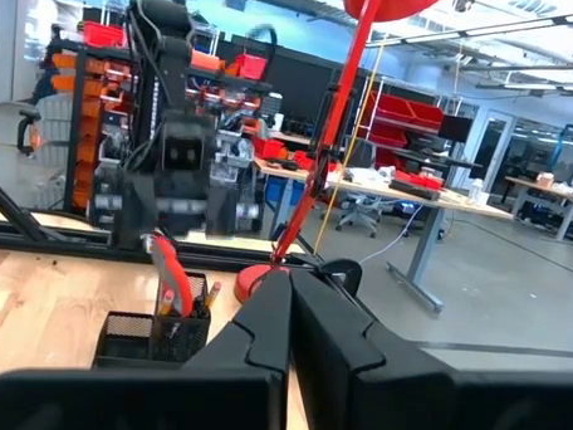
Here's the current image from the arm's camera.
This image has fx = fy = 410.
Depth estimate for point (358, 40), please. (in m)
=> 0.406
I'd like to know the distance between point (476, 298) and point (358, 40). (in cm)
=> 325.1
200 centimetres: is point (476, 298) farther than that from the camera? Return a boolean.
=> True
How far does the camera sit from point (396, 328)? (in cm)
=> 246.7
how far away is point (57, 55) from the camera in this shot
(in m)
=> 2.247
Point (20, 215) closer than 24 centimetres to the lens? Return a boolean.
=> False
